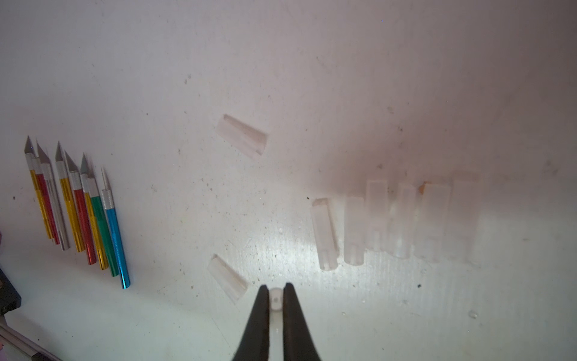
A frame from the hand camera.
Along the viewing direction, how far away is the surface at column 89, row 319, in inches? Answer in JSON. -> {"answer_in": 12.1}
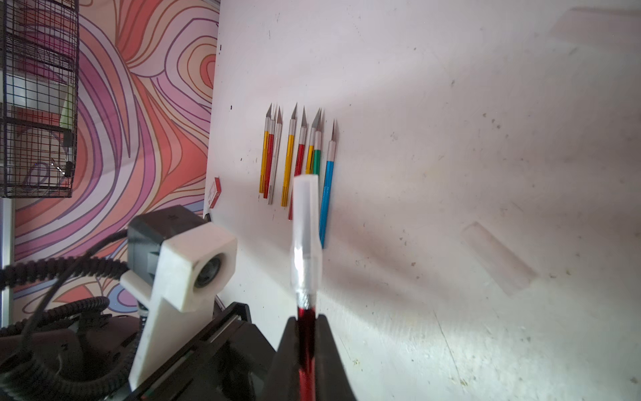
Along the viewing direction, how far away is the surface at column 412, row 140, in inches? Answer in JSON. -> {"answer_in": 7.3}
